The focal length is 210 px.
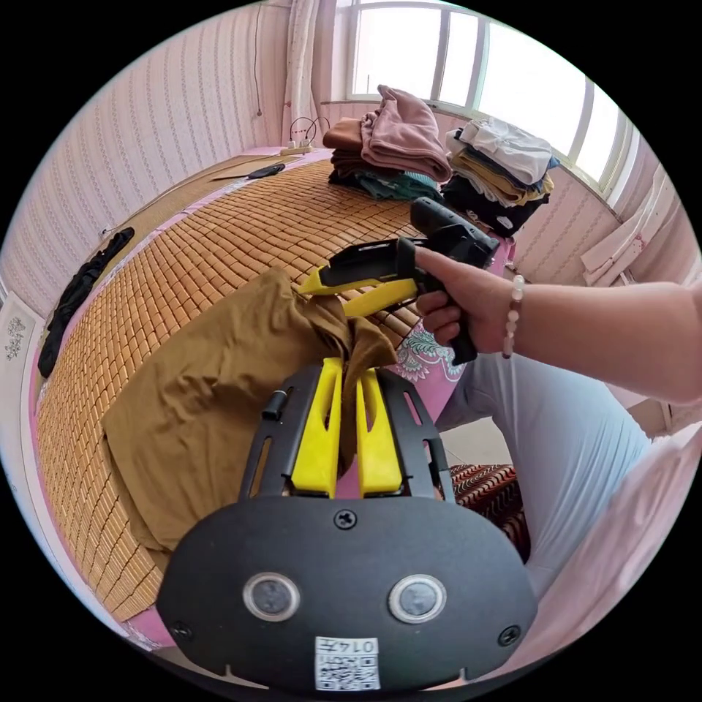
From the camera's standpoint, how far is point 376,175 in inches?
18.66

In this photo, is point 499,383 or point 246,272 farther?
point 246,272

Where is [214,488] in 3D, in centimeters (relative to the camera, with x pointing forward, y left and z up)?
(18.9, 17.3, -16.2)

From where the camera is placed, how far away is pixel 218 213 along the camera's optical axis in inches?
19.48

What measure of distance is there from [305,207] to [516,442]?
2.369ft

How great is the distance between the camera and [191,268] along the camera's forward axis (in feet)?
1.23

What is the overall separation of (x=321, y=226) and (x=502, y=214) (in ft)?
1.76

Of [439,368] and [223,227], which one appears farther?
[223,227]

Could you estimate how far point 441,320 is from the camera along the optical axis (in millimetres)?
174

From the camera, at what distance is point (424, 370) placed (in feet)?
0.94

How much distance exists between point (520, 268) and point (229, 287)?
200.8 cm

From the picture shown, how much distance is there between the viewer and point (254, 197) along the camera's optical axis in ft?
1.76

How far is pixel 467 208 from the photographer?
19.64 inches

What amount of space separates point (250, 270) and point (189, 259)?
0.23 m

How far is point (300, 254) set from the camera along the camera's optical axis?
0.38 meters

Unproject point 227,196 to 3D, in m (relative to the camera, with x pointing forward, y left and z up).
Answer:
(0.567, 0.496, 0.635)

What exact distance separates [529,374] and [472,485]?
1.098 feet

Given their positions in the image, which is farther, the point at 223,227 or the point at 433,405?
the point at 223,227

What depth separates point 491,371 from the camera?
0.31m

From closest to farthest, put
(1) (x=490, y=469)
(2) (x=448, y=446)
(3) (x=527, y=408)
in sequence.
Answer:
(3) (x=527, y=408)
(1) (x=490, y=469)
(2) (x=448, y=446)

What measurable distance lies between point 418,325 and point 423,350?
45 millimetres

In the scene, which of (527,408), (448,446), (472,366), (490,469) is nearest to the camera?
(527,408)

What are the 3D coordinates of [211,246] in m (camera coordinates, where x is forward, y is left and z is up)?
(0.408, 0.364, 0.284)
